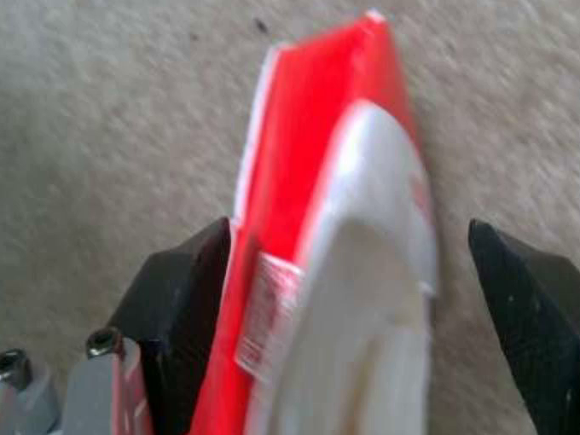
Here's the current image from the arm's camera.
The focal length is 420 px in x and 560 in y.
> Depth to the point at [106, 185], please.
21.9 cm
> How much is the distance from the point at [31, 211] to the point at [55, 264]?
2.8 cm
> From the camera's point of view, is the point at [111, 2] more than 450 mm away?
no
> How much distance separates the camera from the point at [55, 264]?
22.0 cm
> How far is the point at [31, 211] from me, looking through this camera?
22.8 cm
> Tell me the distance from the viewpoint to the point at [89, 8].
23.7 cm
